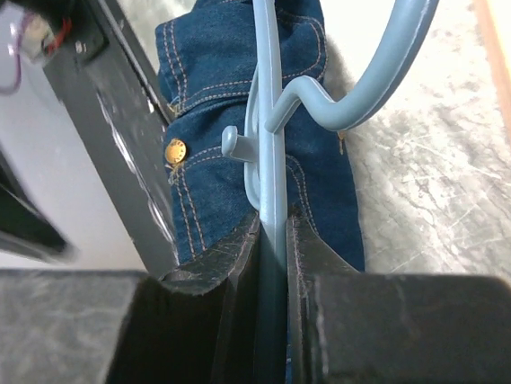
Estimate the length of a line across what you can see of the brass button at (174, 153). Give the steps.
Real size ≈ 1.5 cm
Opposite edges: (168, 163), (182, 142)
Apparent size = √((182 - 168)² + (163 - 142)²) = 25 px
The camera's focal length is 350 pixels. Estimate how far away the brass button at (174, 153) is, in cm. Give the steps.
Depth = focal length × real size / apparent size = 350 × 1.5 / 25 = 21.0 cm
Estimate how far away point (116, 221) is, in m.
0.464
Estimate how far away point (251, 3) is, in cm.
23.1
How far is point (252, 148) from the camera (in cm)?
14.7
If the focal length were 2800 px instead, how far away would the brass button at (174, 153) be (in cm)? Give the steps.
Depth = focal length × real size / apparent size = 2800 × 1.5 / 25 = 168.0 cm
